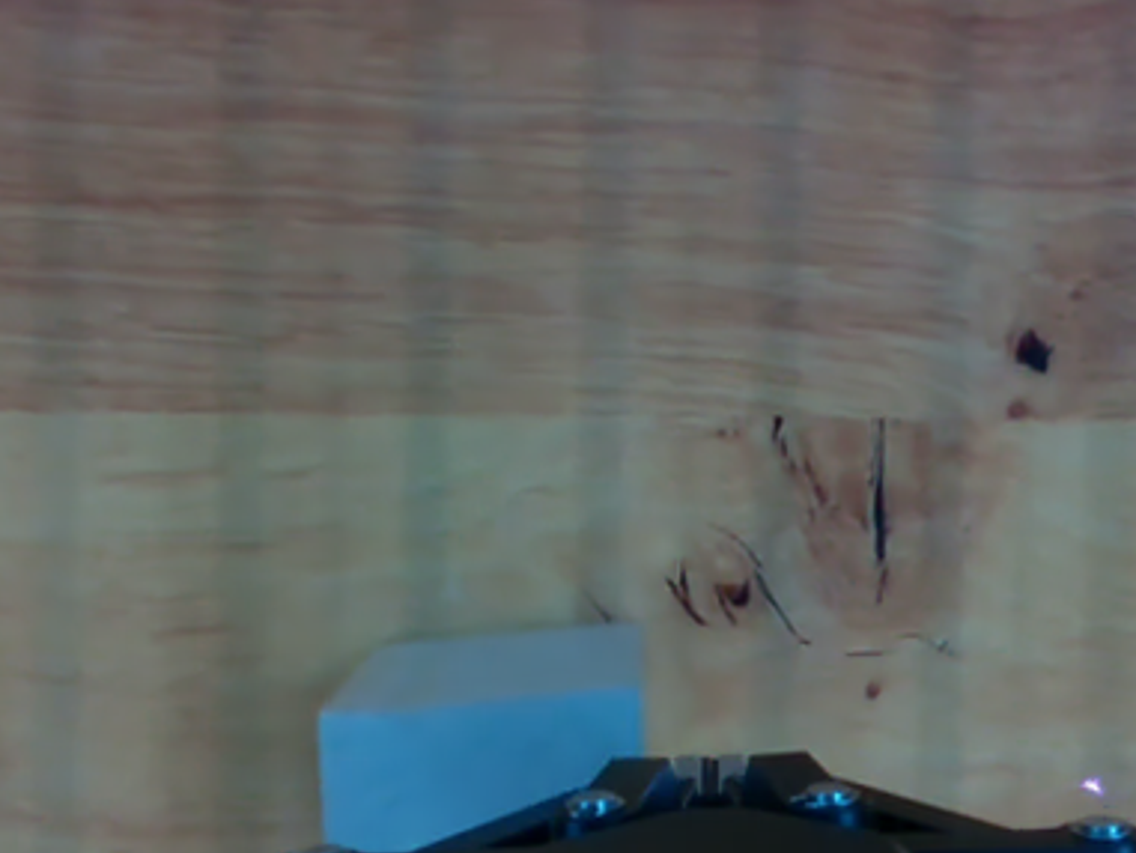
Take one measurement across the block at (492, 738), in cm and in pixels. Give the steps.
Real size ≈ 5.9 cm
Edges: (320, 754), (641, 725)
Size in pixels = √((641 − 320)² + (754 − 725)²) = 322 px
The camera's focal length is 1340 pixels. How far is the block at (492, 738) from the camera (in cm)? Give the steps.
Depth = focal length × real size ÷ size in pixels = 1340 × 5.9 ÷ 322 = 24.6 cm
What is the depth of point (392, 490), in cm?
30.9
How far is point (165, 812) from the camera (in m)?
0.307
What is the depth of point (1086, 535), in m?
0.322
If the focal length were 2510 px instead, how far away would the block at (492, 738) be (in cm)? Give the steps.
Depth = focal length × real size ÷ size in pixels = 2510 × 5.9 ÷ 322 = 46.0 cm
